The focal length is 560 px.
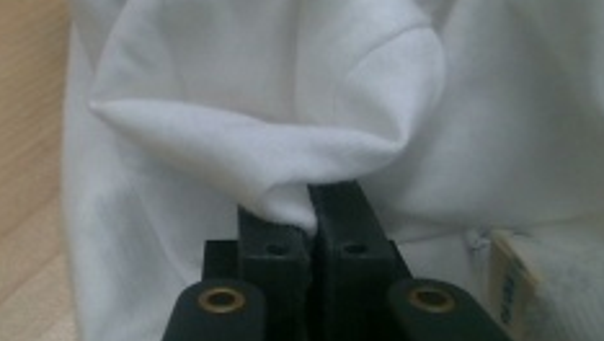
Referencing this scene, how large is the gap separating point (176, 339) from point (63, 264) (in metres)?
0.047

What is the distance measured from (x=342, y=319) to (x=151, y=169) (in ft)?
0.145

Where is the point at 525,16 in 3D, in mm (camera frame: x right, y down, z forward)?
(37, -26, 100)

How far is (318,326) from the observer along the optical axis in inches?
3.18

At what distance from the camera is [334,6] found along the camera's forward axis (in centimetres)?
9.6

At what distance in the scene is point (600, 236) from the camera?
0.100 m

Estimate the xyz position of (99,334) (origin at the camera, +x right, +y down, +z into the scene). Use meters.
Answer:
(-0.034, 0.028, 0.090)

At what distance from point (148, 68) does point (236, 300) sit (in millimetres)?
46

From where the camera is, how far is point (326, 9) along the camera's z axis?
97mm

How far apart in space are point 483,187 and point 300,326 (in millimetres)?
44

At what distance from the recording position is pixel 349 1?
96 millimetres

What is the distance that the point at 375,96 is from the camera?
0.091 meters

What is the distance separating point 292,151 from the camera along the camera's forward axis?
85 millimetres

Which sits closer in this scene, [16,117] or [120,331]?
[120,331]

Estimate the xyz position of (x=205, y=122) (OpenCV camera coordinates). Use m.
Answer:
(-0.015, -0.008, 0.088)

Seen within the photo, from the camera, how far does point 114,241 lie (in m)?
0.094

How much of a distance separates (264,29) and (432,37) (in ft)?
0.094

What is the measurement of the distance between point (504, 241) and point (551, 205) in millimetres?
10

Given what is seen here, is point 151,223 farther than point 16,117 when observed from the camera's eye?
No

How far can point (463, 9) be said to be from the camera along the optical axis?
101 millimetres

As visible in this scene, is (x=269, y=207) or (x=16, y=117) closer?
(x=269, y=207)
